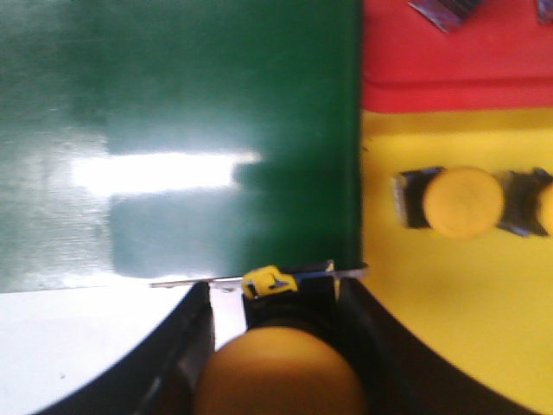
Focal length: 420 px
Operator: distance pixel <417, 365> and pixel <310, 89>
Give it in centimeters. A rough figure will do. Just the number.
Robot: 17
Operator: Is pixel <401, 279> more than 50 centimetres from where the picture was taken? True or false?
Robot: false
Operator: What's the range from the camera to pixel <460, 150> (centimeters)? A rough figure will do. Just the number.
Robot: 28
